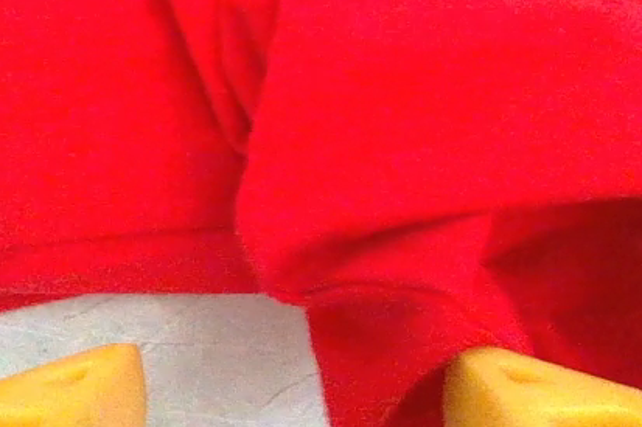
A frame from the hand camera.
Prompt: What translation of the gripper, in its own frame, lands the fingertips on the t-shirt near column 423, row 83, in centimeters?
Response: Right: 2.4 cm, then up: 3.4 cm, then forward: 3.8 cm

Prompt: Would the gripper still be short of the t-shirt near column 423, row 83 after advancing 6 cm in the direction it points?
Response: No

